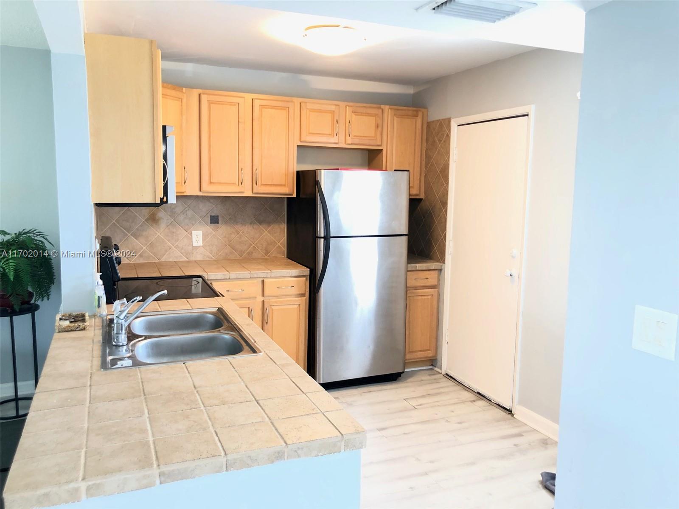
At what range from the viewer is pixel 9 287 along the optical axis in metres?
3.20

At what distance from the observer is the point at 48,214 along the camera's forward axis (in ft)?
12.3

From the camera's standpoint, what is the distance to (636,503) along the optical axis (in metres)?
1.54

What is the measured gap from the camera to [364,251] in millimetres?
3918

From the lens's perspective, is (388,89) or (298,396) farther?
(388,89)

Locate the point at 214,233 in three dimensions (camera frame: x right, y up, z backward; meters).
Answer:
(-1.02, 0.17, -4.30)

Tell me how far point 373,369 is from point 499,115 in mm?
2084

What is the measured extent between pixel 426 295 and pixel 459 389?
2.62 ft

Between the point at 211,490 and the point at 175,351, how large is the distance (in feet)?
3.14

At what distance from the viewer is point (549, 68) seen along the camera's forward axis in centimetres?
326

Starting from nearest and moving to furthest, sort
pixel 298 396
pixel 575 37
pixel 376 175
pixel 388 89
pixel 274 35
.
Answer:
pixel 298 396 < pixel 575 37 < pixel 274 35 < pixel 376 175 < pixel 388 89

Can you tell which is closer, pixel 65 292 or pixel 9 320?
pixel 65 292

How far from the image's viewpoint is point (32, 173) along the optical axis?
371 cm

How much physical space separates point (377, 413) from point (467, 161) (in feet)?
6.46

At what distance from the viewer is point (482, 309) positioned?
12.8 feet

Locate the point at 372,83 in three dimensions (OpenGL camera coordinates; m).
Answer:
(0.29, 1.50, -4.64)

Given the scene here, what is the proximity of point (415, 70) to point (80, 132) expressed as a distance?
270 centimetres

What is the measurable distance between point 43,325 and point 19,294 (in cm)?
71

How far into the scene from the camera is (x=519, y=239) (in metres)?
3.51

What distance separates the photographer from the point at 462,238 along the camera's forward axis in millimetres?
4078

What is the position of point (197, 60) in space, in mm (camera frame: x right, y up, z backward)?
(-1058, 1440, -3912)

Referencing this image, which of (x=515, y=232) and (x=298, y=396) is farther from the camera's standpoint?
(x=515, y=232)

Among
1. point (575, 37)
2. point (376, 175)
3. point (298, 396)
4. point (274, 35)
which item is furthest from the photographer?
point (376, 175)
